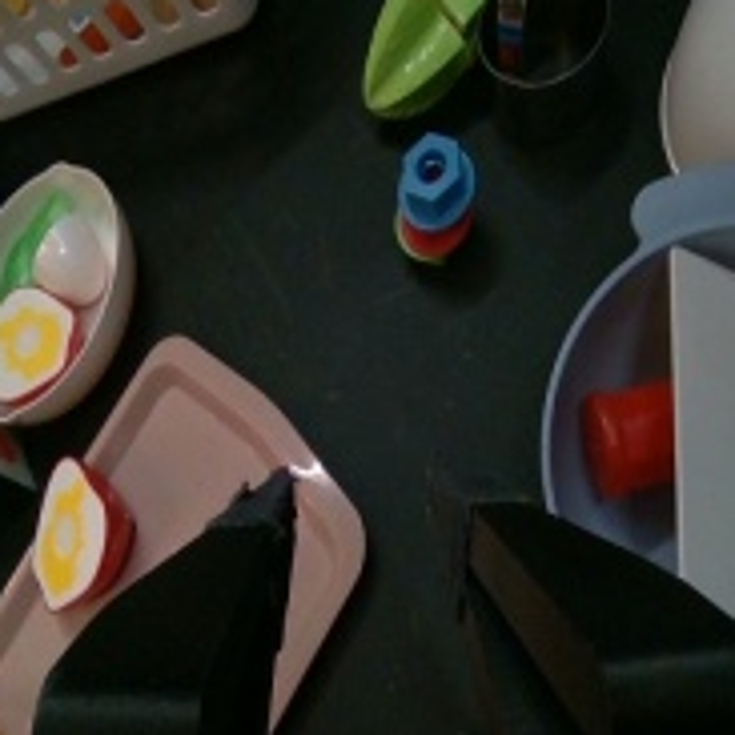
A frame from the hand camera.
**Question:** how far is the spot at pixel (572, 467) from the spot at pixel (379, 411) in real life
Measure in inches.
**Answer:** Approximately 3.5 in

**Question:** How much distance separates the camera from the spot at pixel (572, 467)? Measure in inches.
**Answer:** Approximately 9.2 in

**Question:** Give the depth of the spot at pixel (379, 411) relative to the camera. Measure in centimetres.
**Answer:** Approximately 28.8 cm

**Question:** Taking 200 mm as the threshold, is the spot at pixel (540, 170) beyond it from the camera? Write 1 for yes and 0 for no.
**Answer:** 1

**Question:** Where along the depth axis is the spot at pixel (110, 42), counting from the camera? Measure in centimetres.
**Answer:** Approximately 38.6 cm

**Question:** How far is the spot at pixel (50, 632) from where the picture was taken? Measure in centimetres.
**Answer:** Approximately 30.7 cm

